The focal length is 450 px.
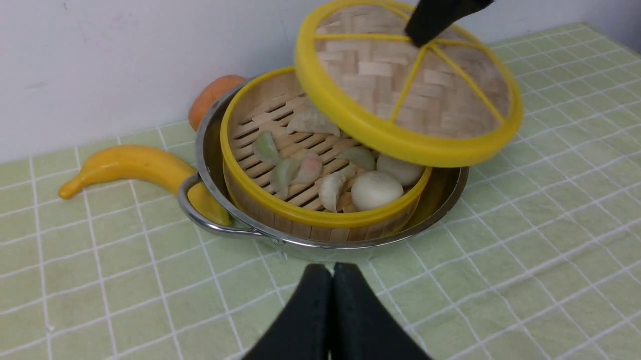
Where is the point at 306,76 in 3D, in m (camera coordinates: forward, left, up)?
(0.371, 0.013, 0.089)

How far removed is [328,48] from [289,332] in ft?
1.122

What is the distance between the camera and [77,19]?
1.456ft

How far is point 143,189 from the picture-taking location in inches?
19.37

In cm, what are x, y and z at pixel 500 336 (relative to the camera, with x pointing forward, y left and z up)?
(40.8, -15.9, -13.5)

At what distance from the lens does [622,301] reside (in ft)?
1.452

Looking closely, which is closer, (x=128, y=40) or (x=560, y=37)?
(x=128, y=40)

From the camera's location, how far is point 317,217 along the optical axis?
0.394m

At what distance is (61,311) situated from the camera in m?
0.392

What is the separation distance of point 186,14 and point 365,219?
298 mm

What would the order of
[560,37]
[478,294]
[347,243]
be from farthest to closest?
1. [560,37]
2. [478,294]
3. [347,243]

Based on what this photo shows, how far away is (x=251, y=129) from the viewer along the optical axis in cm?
49.8

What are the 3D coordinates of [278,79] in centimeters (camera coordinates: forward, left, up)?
(51.8, 5.1, 12.2)

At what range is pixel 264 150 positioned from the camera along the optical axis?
470mm

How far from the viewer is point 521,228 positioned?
49.7 centimetres

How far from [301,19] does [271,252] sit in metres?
0.299

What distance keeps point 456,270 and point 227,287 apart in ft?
0.733

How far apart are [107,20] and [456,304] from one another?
17.40 inches

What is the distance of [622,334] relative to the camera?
1.374 ft

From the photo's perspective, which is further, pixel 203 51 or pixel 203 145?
pixel 203 51

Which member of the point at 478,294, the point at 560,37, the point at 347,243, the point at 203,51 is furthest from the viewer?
the point at 560,37

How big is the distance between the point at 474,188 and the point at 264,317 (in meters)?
0.289

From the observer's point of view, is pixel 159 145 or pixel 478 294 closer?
pixel 478 294
